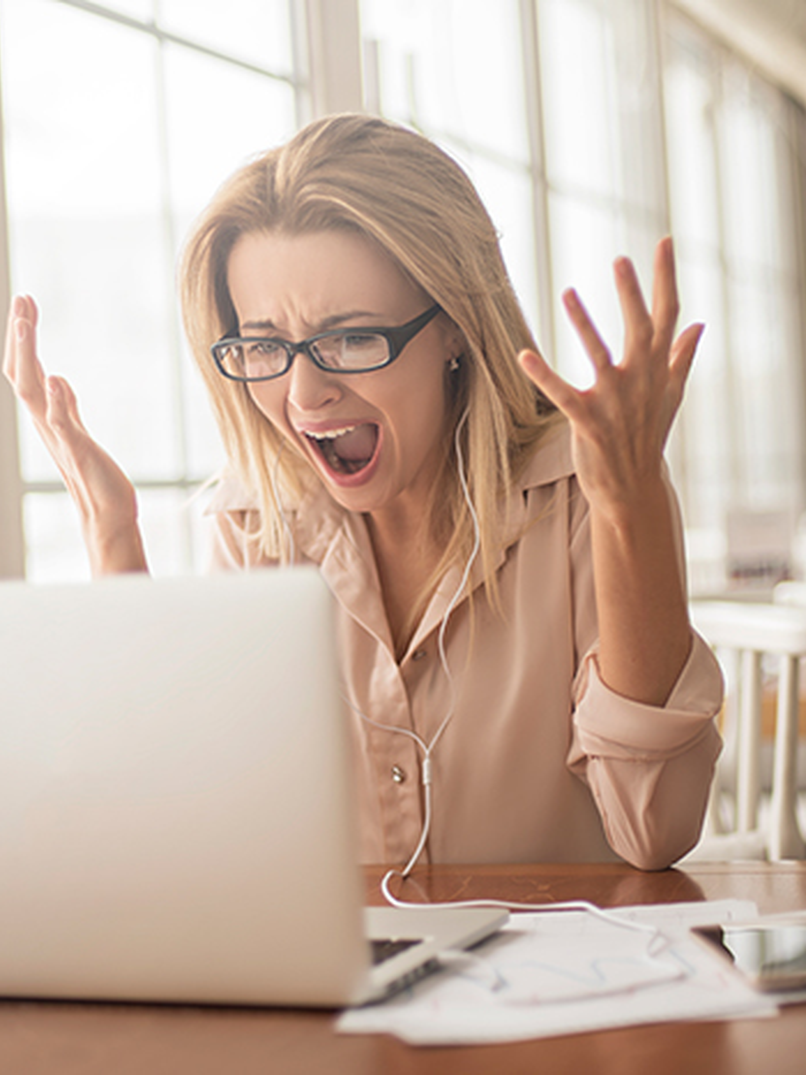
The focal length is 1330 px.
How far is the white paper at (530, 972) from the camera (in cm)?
71.6
